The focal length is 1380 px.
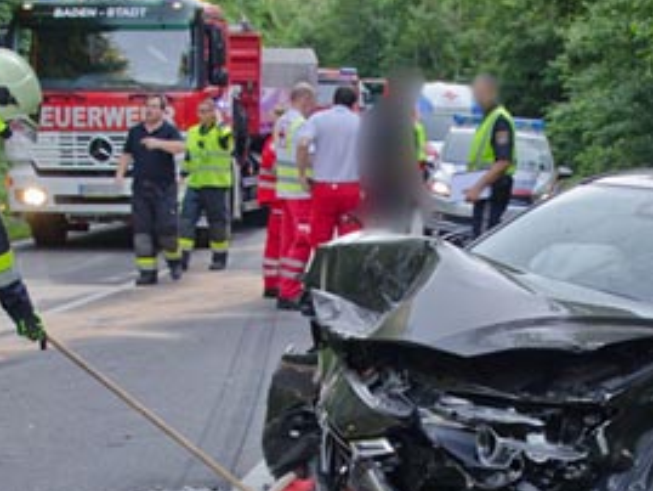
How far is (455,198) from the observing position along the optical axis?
658 inches

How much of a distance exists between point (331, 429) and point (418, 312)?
0.52 metres

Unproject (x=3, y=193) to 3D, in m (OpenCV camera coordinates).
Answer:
(-4.84, -0.77, 21.40)

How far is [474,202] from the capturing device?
12.3 m

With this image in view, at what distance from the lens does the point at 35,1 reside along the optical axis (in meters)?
18.0

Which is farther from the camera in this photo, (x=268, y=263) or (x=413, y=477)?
(x=268, y=263)

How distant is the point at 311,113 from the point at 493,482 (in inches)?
323

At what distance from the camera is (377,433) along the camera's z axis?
15.3ft

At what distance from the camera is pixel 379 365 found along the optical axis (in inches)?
194

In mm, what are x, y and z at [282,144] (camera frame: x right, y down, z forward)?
(-369, -863, 12085)

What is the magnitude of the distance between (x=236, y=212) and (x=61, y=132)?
414cm

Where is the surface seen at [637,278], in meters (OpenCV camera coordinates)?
(1.22, 0.13, 5.37)

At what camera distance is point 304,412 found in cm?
568

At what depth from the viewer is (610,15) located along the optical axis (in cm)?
1945

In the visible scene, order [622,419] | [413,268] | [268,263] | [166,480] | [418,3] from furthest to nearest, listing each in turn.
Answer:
[418,3] > [268,263] > [166,480] > [413,268] > [622,419]

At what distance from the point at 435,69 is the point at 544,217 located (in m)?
56.6

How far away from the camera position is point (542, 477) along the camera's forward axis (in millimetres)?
4367

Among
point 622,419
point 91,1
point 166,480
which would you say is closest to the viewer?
point 622,419

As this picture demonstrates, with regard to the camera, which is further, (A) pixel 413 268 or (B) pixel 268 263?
(B) pixel 268 263

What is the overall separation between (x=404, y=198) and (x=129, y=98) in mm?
6151

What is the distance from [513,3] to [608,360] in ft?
96.9

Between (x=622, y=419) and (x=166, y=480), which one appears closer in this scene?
(x=622, y=419)

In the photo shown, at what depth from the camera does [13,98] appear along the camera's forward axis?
5.85 m
